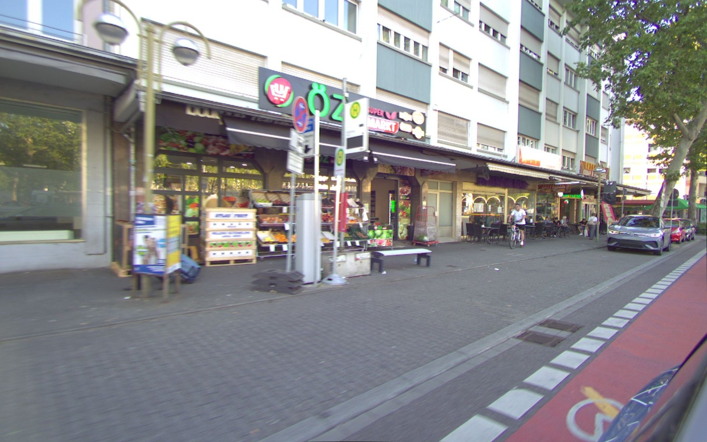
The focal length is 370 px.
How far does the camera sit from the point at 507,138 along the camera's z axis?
19691 mm

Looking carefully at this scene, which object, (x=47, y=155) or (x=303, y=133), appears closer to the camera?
(x=303, y=133)

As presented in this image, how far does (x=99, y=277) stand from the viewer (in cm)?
672

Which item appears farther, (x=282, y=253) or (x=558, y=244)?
(x=558, y=244)

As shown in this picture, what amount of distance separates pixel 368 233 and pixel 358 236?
0.43 metres

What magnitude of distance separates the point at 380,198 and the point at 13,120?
1252 centimetres

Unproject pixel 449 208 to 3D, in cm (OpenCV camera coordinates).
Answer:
(458, -37, 1661)

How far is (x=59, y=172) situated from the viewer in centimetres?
740

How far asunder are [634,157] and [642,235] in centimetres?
4702

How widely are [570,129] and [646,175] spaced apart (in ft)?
120

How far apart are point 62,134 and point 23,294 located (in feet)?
22.9

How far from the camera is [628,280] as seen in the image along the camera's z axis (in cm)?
873

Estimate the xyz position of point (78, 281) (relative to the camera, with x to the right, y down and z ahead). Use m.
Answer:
(-4.65, 1.08, 6.28)

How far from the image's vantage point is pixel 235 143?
8.89m

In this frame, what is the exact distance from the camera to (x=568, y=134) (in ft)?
82.3

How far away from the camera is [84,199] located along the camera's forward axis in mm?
7564

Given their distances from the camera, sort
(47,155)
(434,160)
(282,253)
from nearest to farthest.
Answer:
(282,253), (434,160), (47,155)

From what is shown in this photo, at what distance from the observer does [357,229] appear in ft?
38.9

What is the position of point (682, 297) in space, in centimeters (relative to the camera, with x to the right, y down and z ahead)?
(623, 144, 681)

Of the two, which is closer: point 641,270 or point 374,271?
point 374,271

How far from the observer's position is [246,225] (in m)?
8.96

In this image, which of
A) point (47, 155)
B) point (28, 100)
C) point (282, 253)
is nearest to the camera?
point (28, 100)

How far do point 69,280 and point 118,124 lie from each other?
3.38 metres
